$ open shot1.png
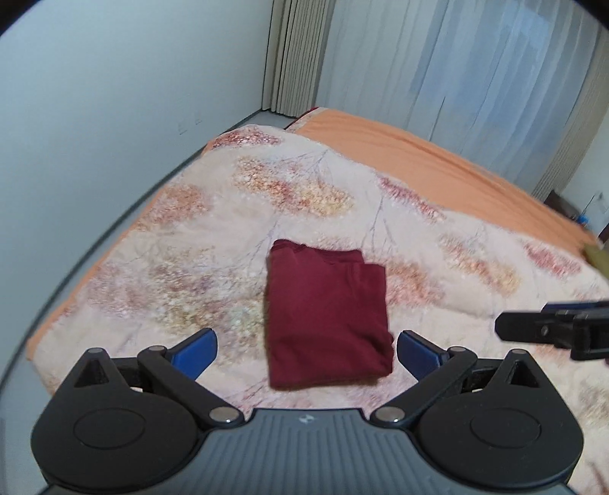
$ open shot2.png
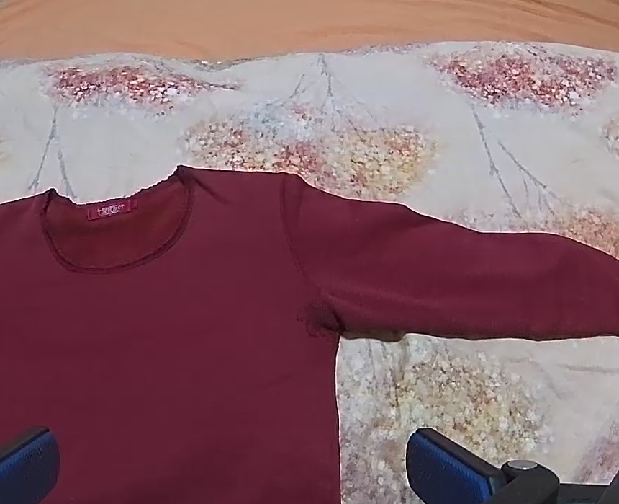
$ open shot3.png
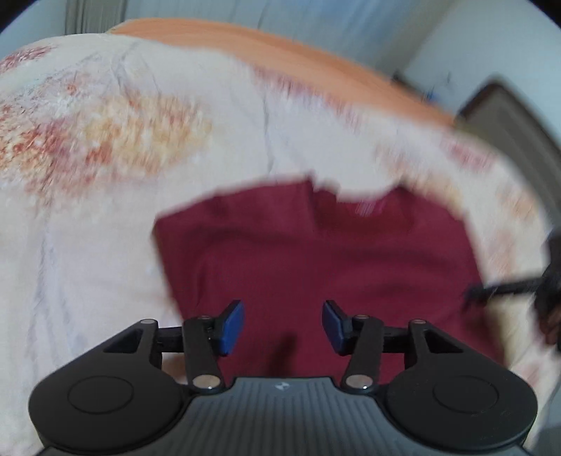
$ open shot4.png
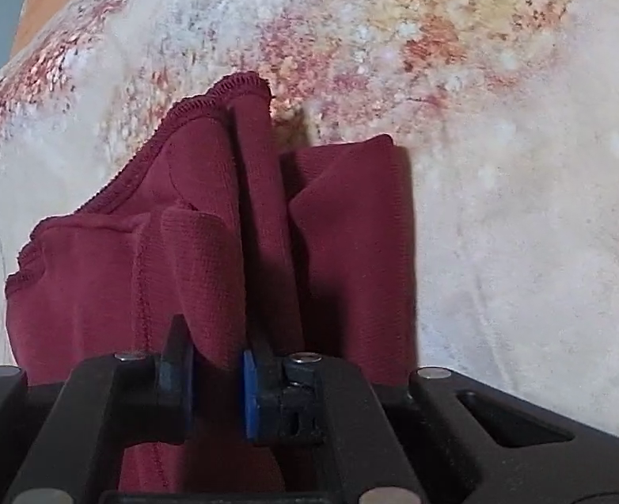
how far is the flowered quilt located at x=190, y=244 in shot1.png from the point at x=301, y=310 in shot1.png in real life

26.0 centimetres

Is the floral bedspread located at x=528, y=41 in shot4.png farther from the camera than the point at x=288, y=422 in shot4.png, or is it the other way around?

the floral bedspread located at x=528, y=41 in shot4.png

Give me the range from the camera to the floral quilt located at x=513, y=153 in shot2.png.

62.4 centimetres

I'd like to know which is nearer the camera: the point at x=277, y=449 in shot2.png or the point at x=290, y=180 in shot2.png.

the point at x=277, y=449 in shot2.png

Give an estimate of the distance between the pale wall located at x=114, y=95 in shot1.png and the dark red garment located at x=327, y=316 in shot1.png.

134.0 centimetres

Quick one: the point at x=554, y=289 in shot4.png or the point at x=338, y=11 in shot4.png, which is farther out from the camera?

the point at x=338, y=11 in shot4.png

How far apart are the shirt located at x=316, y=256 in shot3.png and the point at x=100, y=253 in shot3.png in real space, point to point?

17.0 centimetres

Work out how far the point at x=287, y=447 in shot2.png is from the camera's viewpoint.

41.2 centimetres

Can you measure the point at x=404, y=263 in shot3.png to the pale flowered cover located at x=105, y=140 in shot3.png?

31.9 centimetres

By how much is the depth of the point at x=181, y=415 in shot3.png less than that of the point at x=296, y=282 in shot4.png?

11.3 centimetres

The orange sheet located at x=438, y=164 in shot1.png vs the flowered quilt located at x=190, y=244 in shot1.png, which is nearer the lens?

the flowered quilt

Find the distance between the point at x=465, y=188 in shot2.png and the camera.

59.5 centimetres

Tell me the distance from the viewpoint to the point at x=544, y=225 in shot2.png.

56.3 centimetres

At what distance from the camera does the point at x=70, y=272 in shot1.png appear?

107.5 centimetres

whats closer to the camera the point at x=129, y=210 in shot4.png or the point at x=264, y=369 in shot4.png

the point at x=264, y=369 in shot4.png

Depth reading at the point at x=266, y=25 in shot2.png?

96.7 centimetres

